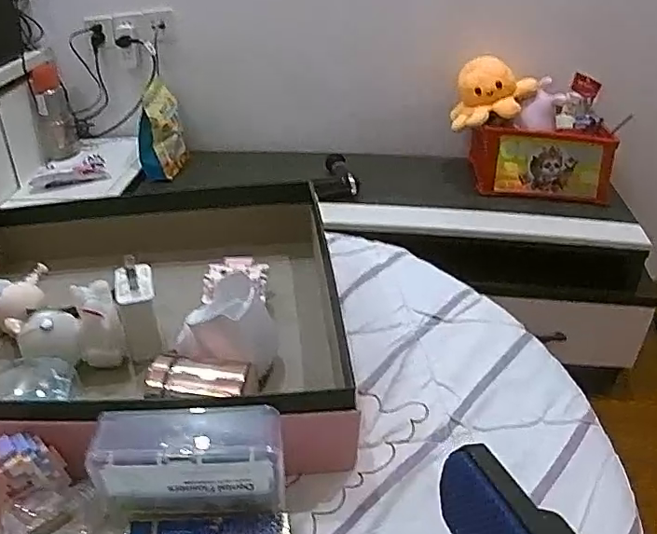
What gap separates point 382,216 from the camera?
3.820 feet

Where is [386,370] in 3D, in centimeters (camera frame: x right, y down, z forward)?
(3.7, 6.3, 35.5)

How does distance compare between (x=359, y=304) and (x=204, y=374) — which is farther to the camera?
(x=359, y=304)

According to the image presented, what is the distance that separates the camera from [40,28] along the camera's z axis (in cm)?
132.0

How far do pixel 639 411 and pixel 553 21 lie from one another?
3.066 feet

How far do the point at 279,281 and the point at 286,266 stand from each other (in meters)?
0.021

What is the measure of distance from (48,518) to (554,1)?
1410 mm

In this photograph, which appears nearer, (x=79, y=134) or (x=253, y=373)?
(x=253, y=373)

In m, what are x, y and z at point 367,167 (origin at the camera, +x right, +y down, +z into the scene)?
(0.099, -0.238, 1.378)

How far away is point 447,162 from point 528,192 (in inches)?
9.53

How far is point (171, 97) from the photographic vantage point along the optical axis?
1.370m

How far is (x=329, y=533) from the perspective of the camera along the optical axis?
25.9 cm

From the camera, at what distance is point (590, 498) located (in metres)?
0.270

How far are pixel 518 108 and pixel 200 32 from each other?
2.536 ft

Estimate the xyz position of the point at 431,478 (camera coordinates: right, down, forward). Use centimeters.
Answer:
(5.8, 10.9, 28.6)

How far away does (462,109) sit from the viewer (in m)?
1.256

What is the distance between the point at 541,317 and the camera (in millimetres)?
1202

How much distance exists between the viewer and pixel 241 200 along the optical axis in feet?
1.493

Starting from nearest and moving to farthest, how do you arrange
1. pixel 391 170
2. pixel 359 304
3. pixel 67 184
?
pixel 359 304
pixel 67 184
pixel 391 170

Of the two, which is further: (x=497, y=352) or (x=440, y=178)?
(x=440, y=178)

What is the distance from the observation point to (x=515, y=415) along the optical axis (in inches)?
12.70

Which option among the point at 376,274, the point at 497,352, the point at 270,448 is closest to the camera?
the point at 270,448

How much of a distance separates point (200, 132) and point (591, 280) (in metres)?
1.030
